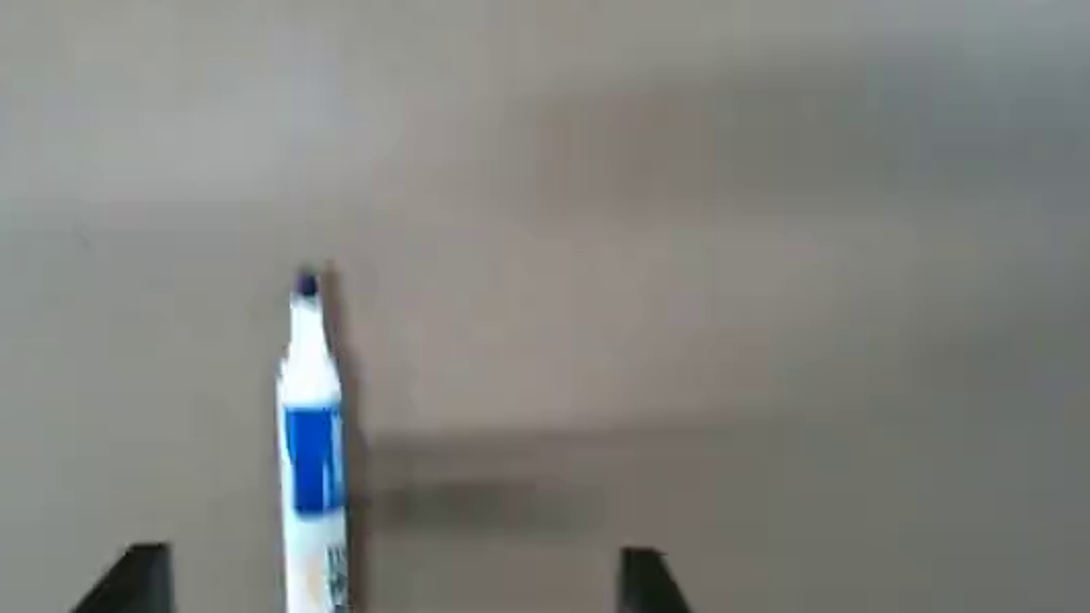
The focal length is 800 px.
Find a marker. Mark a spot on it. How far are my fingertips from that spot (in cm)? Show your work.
Where the fingertips would meet: pixel (399, 562), depth ≈ 15.6 cm
Marker: pixel (311, 476), depth ≈ 18.6 cm
Ahead = object depth − fingertip depth = 18.6 − 15.6 = 3.0 cm
Right of the fingertips ≈ -2.2 cm
Down from the fingertips ≈ -1.0 cm
Distance = √(ahead² + right² + down²) = √(3.0² + (-2.2)² + (-1.0)²) = 3.9 cm
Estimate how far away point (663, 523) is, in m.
0.189
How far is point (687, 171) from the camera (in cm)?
17.3
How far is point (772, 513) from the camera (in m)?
0.185
